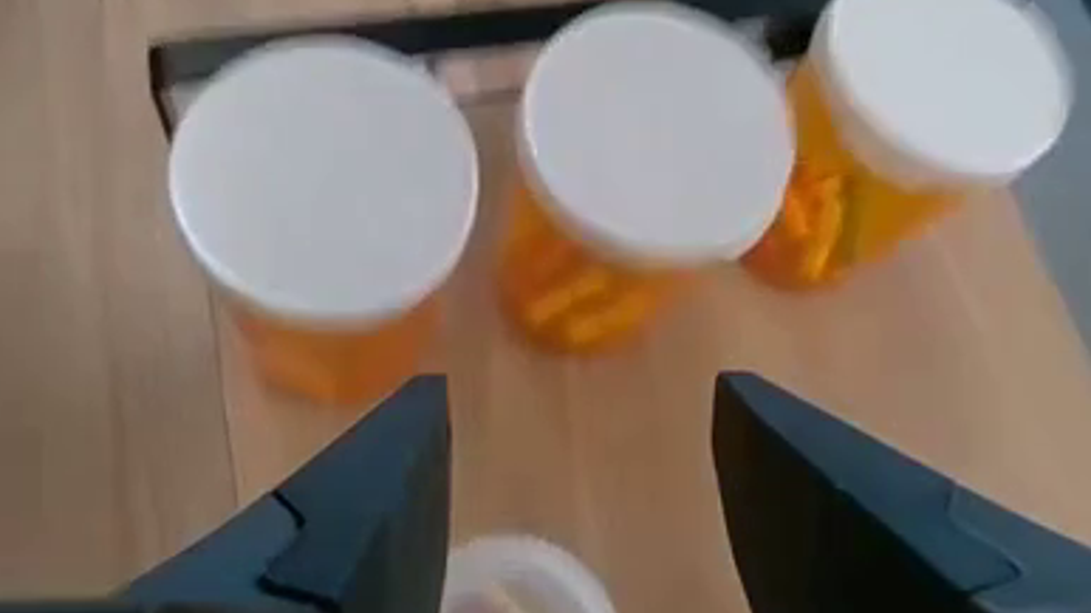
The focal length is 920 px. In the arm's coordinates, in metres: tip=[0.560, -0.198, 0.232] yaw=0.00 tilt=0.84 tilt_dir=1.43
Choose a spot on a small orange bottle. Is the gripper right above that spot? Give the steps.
Small orange bottle: pixel (928, 86)
Where the gripper would land: (505, 531)
Error right in the picture ≈ 0.063 m
Error up in the picture ≈ 0.064 m
Picture right, in the arm's axes = (cos(yaw), sin(yaw)) = (cos(0.00), sin(0.00)) = (1.000, 0.000)
Picture up, in the arm's axes = (-sin(yaw), cos(yaw)) = (0.000, 1.000)
Move = error right × picture right + error up × picture up = 0.063 × (1.000, 0.000) + 0.064 × (0.000, 1.000) = (0.063, 0.064) m
New position = tip + move = (0.560, -0.198) + (0.063, 0.064) = (0.623, -0.134) m
Length of the move = √(0.063² + 0.064²) = 0.090 m
Lined up (within 0.02 m)? 0.090 ≥ 0.02, so no
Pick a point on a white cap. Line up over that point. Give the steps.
White cap: pixel (326, 162)
Where the gripper would land: (505, 531)
Error right in the picture ≈ -0.036 m
Error up in the picture ≈ 0.040 m
Picture right, in the arm's axes = (cos(yaw), sin(yaw)) = (cos(0.00), sin(0.00)) = (1.000, 0.000)
Picture up, in the arm's axes = (-sin(yaw), cos(yaw)) = (0.000, 1.000)
Move = error right × picture right + error up × picture up = -0.036 × (1.000, 0.000) + 0.040 × (0.000, 1.000) = (-0.036, 0.040) m
New position = tip + move = (0.560, -0.198) + (-0.036, 0.040) = (0.524, -0.158) m
Length of the move = √((-0.036)² + 0.040²) = 0.054 m
Lined up already (within 0.02 m)? 0.054 ≥ 0.02, so no
